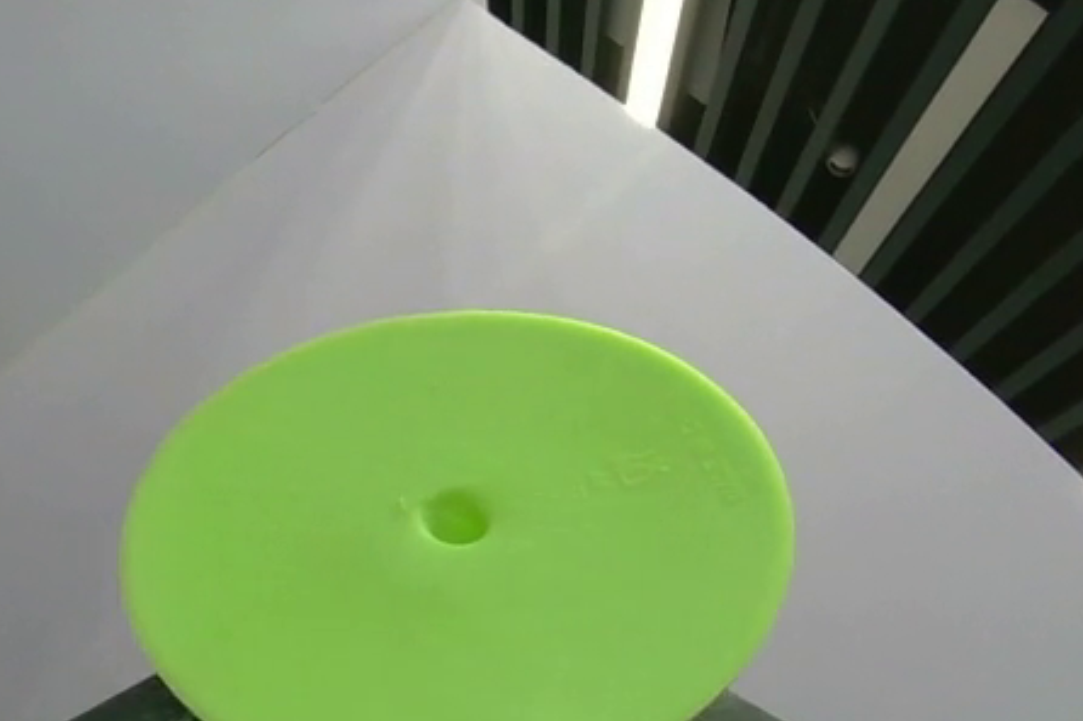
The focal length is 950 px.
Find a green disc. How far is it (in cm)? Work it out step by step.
Location: (452, 554)
Edge pixels: (122, 555), (790, 555)
Span in pixels = 790 - 122 = 668 px
Real span ≈ 7.3 cm
Distance from the camera = focal length × real span / span in pixels = 950 × 7.3 / 668 = 10.4 cm
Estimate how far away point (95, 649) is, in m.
0.680
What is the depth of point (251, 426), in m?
0.116
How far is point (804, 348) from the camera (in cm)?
66.0
